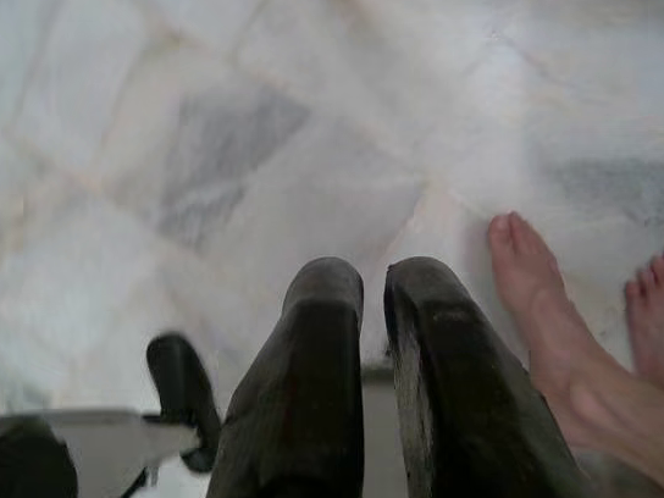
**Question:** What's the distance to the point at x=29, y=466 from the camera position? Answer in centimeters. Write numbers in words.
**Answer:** thirty-six centimetres

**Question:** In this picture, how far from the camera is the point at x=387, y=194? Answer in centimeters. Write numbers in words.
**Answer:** sixty-six centimetres

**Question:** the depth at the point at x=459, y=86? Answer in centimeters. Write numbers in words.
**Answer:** sixty-four centimetres

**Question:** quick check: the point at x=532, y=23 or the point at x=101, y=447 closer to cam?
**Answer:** the point at x=101, y=447

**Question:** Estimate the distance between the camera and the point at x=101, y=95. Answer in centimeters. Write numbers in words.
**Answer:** seventy-one centimetres

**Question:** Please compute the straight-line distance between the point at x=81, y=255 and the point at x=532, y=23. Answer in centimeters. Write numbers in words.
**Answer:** seventy centimetres

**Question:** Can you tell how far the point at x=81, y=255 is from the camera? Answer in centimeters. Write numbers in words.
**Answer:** seventy-two centimetres

